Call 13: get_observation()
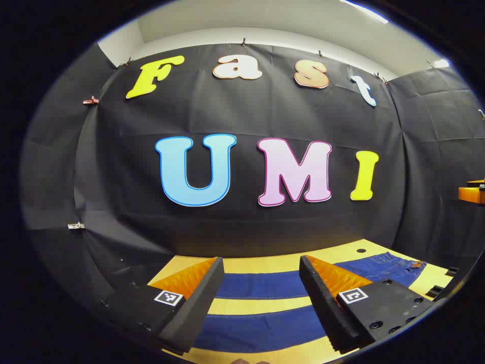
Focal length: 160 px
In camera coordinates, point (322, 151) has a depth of 589 mm.
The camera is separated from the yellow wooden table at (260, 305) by 349 mm.
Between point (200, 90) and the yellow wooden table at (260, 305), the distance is 917 mm.
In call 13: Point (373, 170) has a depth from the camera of 617 mm.
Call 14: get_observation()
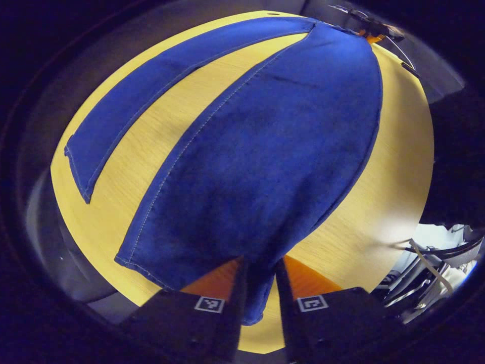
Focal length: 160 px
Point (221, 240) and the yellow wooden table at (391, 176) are 214 mm apart.
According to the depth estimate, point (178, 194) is 149 mm from the camera.
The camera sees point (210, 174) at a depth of 149 mm.
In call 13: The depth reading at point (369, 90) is 582 mm.
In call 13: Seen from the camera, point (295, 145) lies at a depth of 587 mm.
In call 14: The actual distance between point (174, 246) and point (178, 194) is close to 59 mm.
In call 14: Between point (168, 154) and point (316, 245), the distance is 189 mm.
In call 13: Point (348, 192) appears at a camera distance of 624 mm.
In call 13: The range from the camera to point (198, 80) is 565 mm.
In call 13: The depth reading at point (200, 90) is 566 mm.
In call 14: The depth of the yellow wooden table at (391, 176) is 136 mm.
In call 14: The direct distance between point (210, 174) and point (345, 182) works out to 131 mm.
